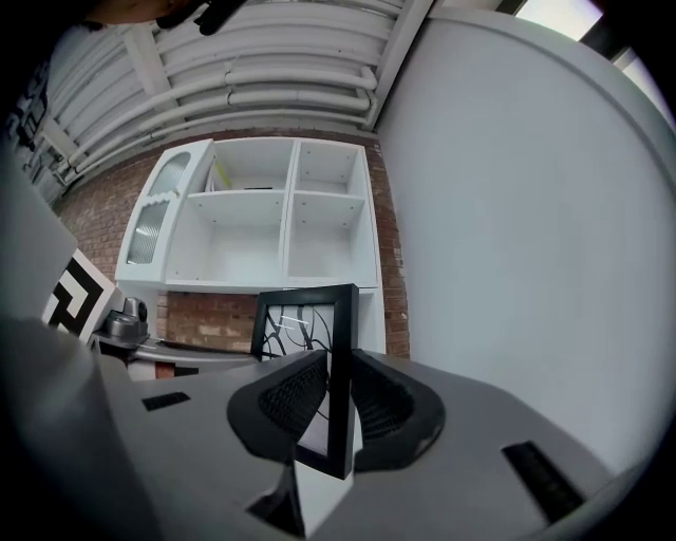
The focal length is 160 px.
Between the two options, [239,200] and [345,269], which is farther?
[345,269]

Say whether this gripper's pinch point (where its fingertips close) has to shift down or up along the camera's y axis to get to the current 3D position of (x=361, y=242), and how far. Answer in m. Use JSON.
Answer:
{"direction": "up", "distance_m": 0.160}

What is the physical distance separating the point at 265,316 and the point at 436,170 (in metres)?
0.886

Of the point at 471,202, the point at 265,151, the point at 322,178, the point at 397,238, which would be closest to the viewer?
the point at 471,202

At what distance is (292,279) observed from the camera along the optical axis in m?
0.439

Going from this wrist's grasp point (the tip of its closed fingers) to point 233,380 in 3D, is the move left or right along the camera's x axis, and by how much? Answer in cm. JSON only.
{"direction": "left", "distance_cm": 4.0}

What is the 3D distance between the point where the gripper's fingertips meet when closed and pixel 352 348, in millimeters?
19

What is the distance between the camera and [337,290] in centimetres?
12.9

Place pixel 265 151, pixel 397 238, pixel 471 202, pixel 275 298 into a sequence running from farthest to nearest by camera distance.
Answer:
1. pixel 397 238
2. pixel 265 151
3. pixel 471 202
4. pixel 275 298

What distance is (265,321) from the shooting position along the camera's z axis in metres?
0.146

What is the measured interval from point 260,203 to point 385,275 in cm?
69.0

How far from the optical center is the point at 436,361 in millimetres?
605

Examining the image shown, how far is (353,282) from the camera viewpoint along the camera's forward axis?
1.542 ft

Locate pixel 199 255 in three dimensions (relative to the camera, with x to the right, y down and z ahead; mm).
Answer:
(-588, -65, 543)

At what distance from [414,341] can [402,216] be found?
28.44 inches

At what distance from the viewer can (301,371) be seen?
77mm

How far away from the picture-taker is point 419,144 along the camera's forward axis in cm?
70.0

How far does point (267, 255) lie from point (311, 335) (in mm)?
632

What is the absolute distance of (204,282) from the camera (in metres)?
0.386

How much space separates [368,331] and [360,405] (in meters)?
0.448

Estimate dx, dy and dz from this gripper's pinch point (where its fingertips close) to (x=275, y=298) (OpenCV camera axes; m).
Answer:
(-0.055, -0.026, 0.041)

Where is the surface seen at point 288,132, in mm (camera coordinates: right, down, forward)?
(-395, -1083, 993)

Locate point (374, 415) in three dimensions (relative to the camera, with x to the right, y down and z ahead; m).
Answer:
(0.021, 0.085, 0.074)

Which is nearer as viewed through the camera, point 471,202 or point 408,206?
point 471,202

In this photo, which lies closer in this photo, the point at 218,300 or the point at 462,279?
the point at 462,279

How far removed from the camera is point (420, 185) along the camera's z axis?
2.412 ft

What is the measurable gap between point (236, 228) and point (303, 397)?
800mm
